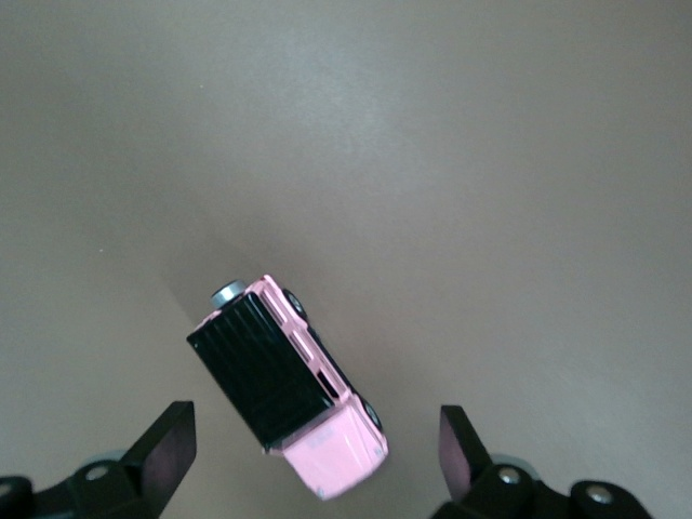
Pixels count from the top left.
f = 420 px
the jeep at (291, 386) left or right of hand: left
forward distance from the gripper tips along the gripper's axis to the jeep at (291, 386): 3 centimetres
